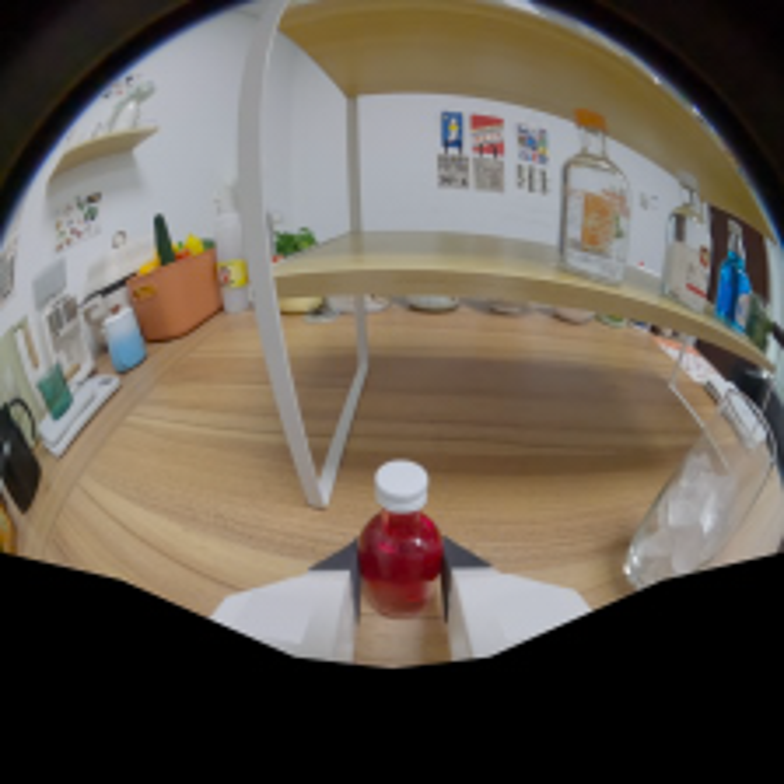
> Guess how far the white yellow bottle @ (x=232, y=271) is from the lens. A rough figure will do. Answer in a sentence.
It's roughly 514 millimetres from the lens.
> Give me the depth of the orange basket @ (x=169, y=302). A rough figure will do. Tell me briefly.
435 millimetres from the camera.
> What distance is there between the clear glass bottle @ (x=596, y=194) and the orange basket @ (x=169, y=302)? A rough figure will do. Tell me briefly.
Just about 616 millimetres.
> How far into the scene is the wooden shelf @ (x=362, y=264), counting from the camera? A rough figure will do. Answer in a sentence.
Its depth is about 116 millimetres.
